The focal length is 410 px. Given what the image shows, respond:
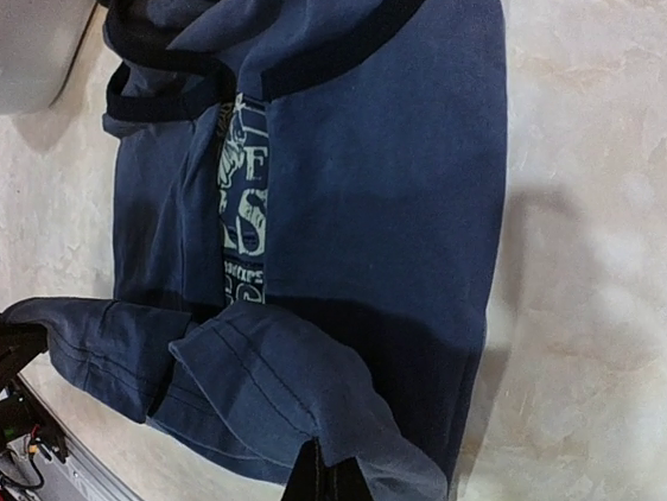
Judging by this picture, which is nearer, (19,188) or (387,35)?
(387,35)

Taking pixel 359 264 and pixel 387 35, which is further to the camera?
pixel 359 264

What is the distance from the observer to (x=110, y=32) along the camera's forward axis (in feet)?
0.625

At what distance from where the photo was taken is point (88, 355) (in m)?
0.187

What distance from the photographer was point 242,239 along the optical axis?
0.229 meters

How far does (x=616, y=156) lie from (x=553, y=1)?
3.05 inches

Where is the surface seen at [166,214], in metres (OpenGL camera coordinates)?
(-0.108, 0.023, -0.247)

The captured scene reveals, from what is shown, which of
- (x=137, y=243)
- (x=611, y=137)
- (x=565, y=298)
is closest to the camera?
(x=611, y=137)

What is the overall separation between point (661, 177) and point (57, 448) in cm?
67.6

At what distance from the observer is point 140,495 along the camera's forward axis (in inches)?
14.16

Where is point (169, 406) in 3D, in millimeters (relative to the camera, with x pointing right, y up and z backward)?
(-83, -80, -184)

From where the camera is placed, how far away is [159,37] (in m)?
0.213

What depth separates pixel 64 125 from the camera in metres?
0.310

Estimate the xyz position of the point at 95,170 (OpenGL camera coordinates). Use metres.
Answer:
(-0.199, 0.067, -0.294)

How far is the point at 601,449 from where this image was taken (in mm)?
166

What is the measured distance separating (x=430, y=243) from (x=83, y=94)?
1.032 feet

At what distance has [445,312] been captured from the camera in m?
0.188

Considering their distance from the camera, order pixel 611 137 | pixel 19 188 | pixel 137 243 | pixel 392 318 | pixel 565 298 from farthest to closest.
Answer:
pixel 19 188
pixel 137 243
pixel 392 318
pixel 565 298
pixel 611 137

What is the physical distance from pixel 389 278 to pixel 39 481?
0.811 meters

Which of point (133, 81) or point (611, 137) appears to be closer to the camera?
point (611, 137)

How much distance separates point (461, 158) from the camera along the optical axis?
0.569ft

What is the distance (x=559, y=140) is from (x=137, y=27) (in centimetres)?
25.0

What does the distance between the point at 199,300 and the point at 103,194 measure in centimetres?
13.8
